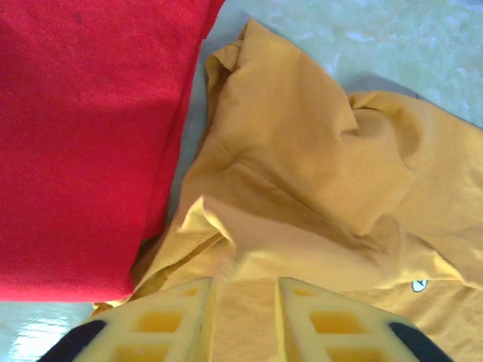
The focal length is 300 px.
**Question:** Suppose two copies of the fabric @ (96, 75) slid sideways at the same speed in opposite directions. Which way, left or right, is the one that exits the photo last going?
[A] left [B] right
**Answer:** [B] right

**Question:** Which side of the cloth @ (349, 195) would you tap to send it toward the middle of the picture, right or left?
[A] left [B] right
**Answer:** [B] right

